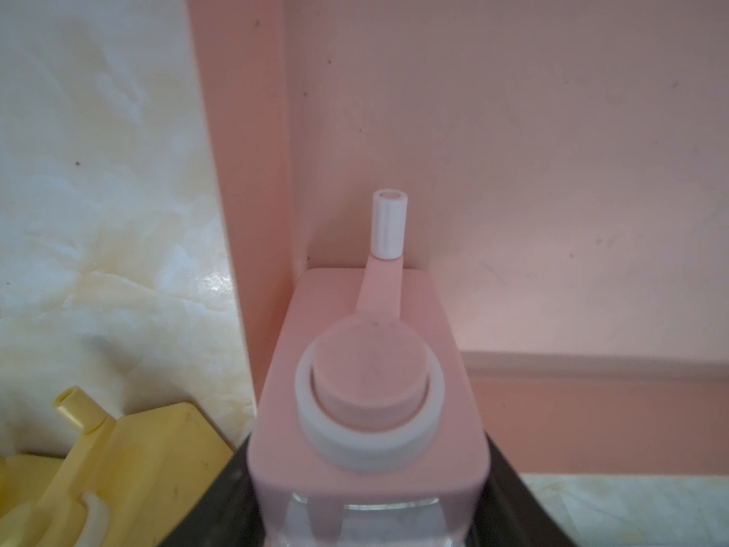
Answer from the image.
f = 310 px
Query: Which is more close to camera, the spot at (633,152) or the spot at (517,467)?
Result: spot at (633,152)
Query: what depth is the spot at (554,161) at
Give it in centimetres.
Result: 10.5
Query: Under 30 cm from the camera, the spot at (585,468)?
Result: Yes
Query: How far would I have to move to get from the spot at (191,464) to the spot at (517,467) in a straight line (centimetres)?
Result: 15.4
Query: How far into the scene is the spot at (88,286), counting from the camera (centimetres)?
Result: 13.0
Query: I'd like the distance from the camera to the spot at (314,60). Give it in centimetres.
Result: 9.0
Query: Between the spot at (585,468) and the spot at (633,152), how far is it (centimetres)?
Result: 12.1
Query: The spot at (191,464): more than 40 cm from the lens or not?
Result: No
